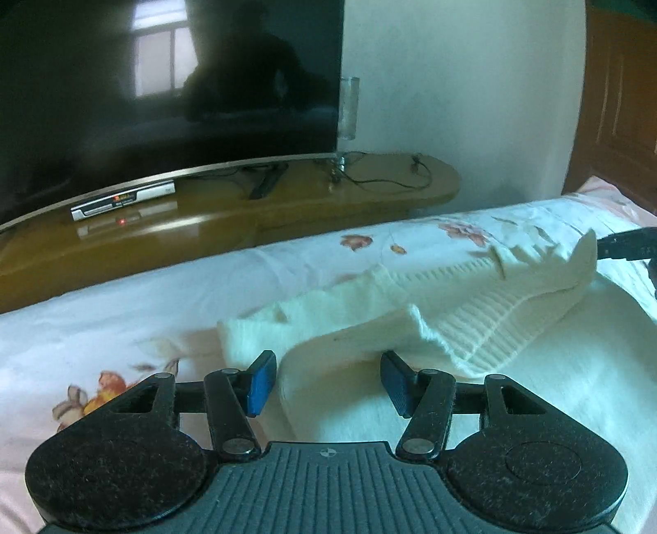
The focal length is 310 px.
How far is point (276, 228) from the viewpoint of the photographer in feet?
1.94

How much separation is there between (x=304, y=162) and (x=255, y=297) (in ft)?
2.23

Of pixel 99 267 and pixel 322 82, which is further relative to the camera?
pixel 322 82

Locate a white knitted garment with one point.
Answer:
(472, 312)

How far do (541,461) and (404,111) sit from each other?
44.38 inches

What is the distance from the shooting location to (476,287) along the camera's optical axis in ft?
0.80

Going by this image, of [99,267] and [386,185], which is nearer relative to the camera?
[99,267]

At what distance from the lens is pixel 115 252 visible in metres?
0.50

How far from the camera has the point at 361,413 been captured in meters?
0.13

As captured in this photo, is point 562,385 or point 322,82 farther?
point 322,82

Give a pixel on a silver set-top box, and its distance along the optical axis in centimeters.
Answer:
[122, 201], 55.7 centimeters

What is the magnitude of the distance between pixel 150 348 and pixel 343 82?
31.93 inches

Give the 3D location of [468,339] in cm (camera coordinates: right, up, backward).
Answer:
(8.5, -3.3, -17.1)

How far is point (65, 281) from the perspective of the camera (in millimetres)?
468

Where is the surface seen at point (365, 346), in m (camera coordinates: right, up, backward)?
(0.017, -0.028, -0.136)

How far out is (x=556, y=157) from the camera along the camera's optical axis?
1.35 metres

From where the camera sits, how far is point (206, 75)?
0.48 m

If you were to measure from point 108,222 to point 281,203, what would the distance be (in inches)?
15.86

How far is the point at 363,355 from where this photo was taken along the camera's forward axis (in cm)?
13.6

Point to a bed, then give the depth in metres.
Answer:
(122,312), 0.195 metres
